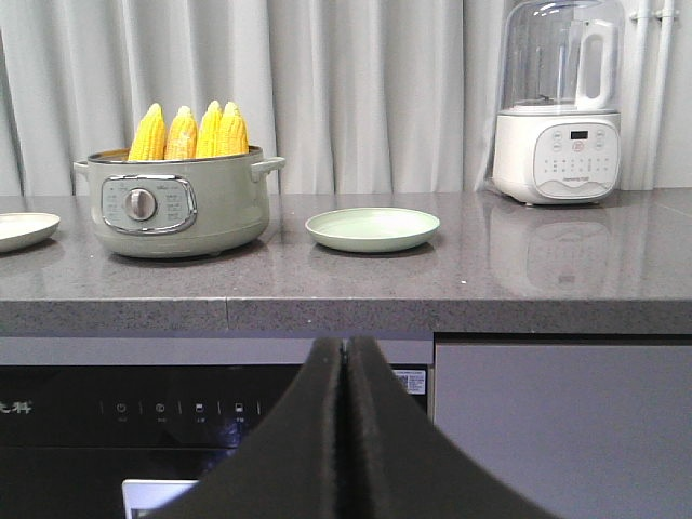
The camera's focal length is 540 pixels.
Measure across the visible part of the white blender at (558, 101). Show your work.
Actual size ≈ 22.8 cm
Endpoints: (499, 100), (618, 103)
Size in the image = √((618 - 499)² + (103 - 100)²) = 119 px
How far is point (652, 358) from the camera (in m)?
0.58
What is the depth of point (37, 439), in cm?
65.6
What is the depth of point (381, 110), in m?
1.12
